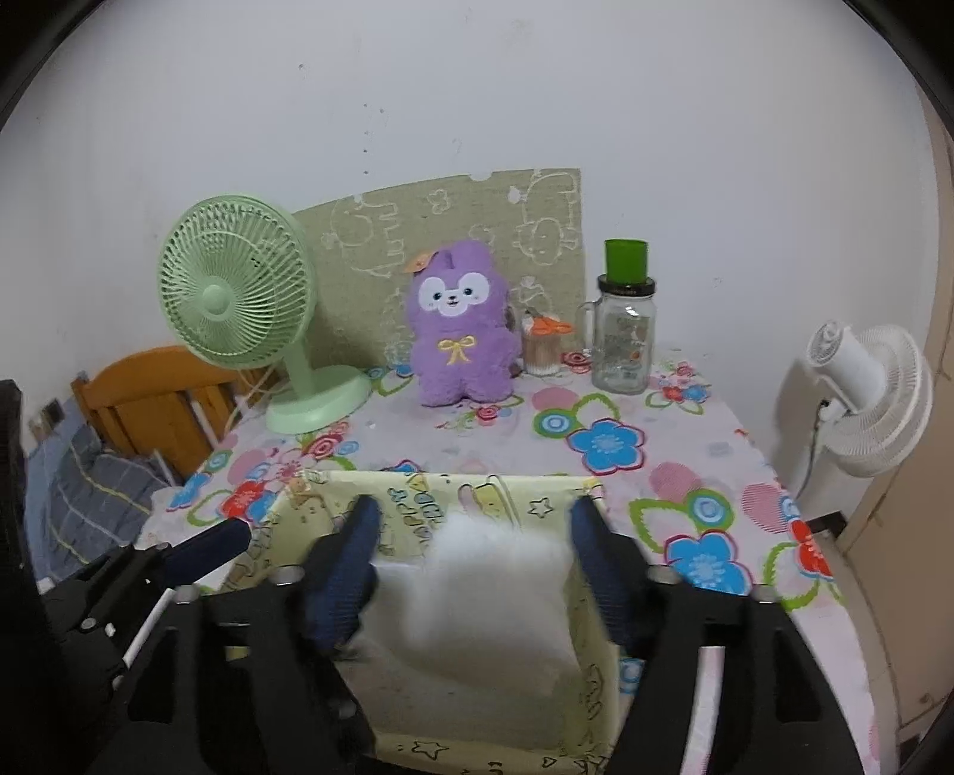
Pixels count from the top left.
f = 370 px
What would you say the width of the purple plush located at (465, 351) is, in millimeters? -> about 121 millimeters
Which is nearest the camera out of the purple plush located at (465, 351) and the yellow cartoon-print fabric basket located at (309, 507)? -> the yellow cartoon-print fabric basket
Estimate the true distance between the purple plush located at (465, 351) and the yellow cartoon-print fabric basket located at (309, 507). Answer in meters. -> about 0.269 meters
